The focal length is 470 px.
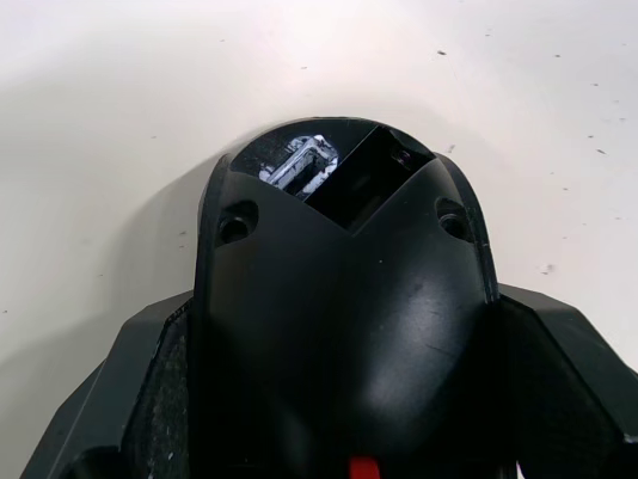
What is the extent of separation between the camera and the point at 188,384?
0.076 meters

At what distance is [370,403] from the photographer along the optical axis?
0.074 metres

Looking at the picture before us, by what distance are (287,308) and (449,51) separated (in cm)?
11.9

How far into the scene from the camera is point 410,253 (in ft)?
0.282

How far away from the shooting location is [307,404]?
2.90 inches

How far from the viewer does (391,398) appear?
2.94 inches

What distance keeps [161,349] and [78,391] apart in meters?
0.012

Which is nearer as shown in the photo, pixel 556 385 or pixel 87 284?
pixel 556 385

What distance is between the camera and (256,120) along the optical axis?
0.138 meters

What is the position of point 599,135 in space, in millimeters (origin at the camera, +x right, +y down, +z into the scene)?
(86, -32, 147)

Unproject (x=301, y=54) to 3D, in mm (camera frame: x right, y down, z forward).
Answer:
(-5, -60, 152)

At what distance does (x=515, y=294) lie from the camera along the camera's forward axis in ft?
0.285

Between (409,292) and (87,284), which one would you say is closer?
(409,292)

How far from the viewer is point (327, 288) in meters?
0.081

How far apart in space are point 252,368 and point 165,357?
0.015 metres

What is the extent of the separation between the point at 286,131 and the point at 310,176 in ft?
0.040

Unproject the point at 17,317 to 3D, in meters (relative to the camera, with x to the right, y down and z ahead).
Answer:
(-0.071, 0.018, 0.105)

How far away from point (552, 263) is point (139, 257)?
0.351 ft

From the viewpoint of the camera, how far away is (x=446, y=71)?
6.07 inches

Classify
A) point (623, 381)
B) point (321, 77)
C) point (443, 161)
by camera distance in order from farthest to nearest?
point (321, 77), point (443, 161), point (623, 381)

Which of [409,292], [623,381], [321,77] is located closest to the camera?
[623,381]

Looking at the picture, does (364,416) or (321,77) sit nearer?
(364,416)
